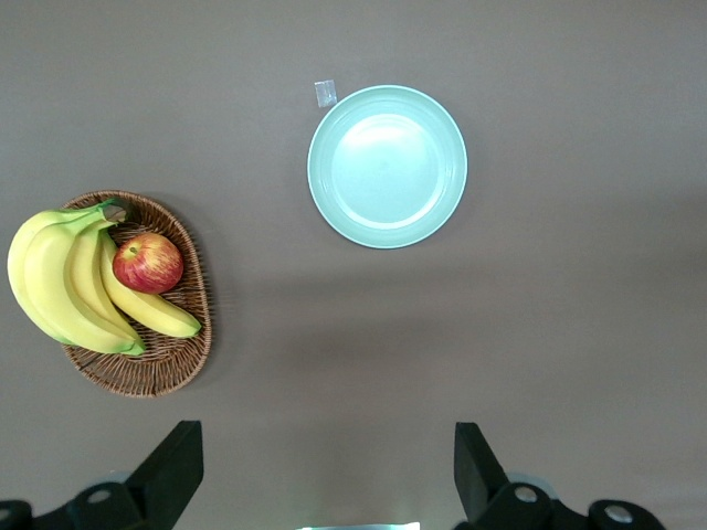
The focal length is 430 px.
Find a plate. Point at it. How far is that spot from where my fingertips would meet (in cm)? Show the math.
Where the fingertips would meet: pixel (330, 431), depth ≈ 16.4 cm
Plate: pixel (387, 162), depth ≈ 54.6 cm
Forward = object depth - fingertip depth = 54.6 - 16.4 = 38.2 cm
Right of the fingertips ≈ 4.9 cm
Down from the fingertips ≈ -19.8 cm
Straight-line distance = √(forward² + right² + down²) = √(38.2² + 4.9² + (-19.8)²) = 43.3 cm
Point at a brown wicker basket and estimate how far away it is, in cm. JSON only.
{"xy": [172, 361], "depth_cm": 59.1}
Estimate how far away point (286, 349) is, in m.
0.599
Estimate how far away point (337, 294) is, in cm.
58.4
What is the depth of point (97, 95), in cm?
52.7
